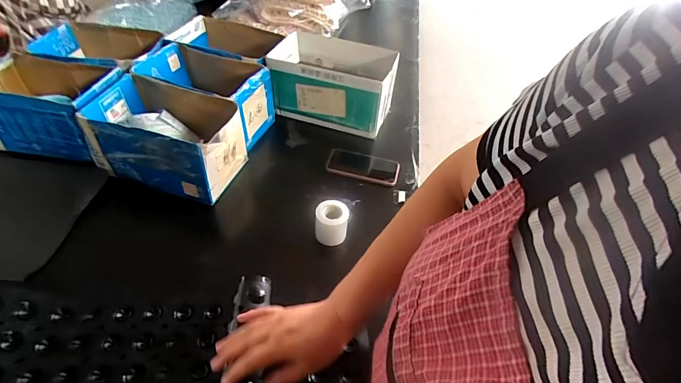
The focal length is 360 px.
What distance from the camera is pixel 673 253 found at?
0.501 feet

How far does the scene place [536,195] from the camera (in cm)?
22.7

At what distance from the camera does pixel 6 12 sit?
1.180m

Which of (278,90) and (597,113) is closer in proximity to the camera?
(597,113)

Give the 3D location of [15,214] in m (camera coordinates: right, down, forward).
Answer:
(-0.700, 0.050, 0.781)

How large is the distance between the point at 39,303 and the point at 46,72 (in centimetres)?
61.5

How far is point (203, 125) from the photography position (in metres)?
0.806

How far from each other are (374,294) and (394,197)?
0.380m

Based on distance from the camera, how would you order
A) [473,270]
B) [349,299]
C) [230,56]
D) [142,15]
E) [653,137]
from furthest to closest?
[142,15], [230,56], [349,299], [473,270], [653,137]

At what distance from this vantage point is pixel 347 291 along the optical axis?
1.494ft

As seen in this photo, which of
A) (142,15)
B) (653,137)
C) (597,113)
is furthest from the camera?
(142,15)

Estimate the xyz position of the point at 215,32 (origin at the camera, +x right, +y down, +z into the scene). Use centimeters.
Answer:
(-37.9, -48.5, 108.5)

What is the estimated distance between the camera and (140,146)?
688 millimetres

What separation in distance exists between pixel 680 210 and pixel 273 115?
2.929 ft

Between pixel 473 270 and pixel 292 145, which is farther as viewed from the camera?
pixel 292 145

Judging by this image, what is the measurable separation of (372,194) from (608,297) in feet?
2.078

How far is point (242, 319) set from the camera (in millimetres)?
487

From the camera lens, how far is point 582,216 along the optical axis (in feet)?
0.652

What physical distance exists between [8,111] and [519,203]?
96.7 cm

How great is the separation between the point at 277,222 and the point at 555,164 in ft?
2.042

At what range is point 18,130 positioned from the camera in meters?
0.780

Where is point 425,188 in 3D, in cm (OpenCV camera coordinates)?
(10.5, -0.4, 44.3)

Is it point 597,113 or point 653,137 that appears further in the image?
point 597,113
